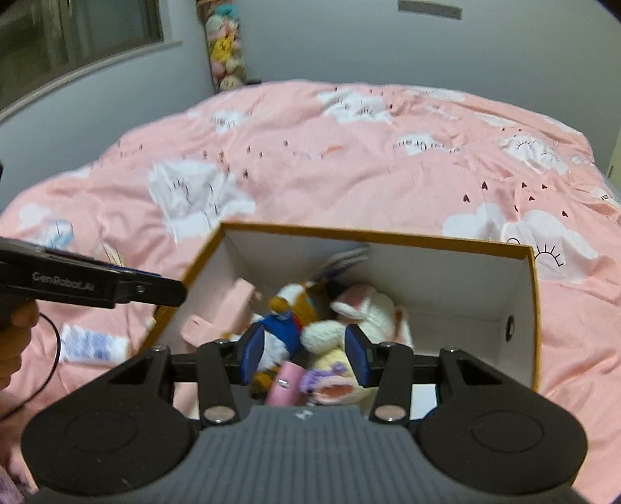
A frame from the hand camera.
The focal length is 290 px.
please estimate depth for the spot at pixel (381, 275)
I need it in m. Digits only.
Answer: 0.26
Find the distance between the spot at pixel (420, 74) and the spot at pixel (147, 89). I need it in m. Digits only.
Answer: 1.81
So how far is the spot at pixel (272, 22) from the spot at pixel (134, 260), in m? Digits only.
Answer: 2.12
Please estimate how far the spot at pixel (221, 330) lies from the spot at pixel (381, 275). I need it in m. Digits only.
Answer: 0.16
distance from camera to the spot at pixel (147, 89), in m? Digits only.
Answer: 1.42
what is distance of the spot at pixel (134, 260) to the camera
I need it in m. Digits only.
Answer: 0.41
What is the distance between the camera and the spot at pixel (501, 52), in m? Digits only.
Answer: 1.20
